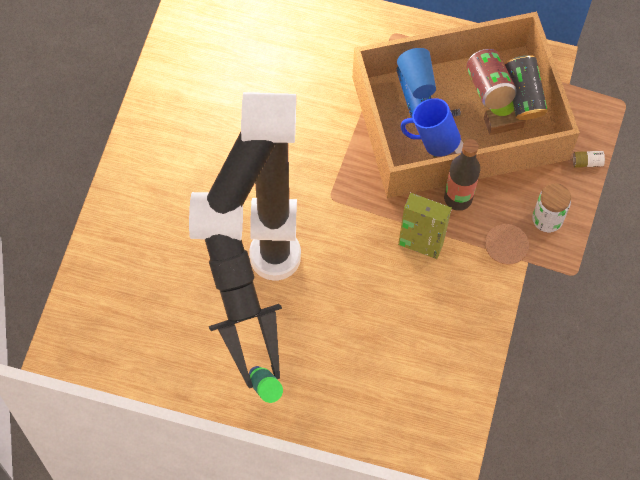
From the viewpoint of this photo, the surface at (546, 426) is 3.60 m away.
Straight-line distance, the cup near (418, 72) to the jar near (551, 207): 0.39 m.
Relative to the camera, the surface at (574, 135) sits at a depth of 2.88 m.
